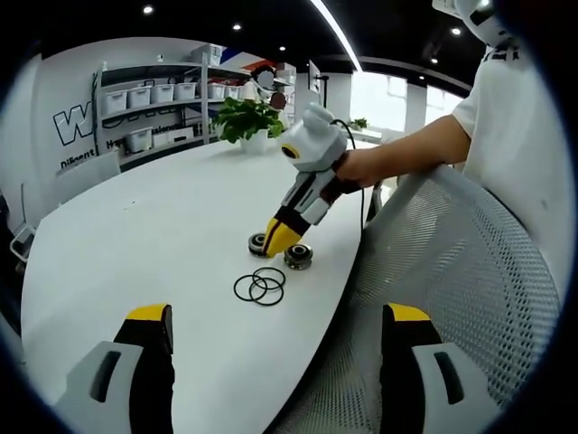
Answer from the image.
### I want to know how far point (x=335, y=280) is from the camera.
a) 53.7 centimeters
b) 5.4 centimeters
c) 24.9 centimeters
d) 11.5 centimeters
c) 24.9 centimeters

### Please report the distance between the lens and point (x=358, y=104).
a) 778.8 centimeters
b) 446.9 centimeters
b) 446.9 centimeters

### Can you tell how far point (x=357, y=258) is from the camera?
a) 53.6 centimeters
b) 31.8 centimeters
b) 31.8 centimeters

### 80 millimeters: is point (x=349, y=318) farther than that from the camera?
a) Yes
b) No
a) Yes

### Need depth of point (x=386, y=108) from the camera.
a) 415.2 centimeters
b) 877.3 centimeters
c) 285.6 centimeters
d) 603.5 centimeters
a) 415.2 centimeters

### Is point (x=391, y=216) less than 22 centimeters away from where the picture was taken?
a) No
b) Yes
a) No

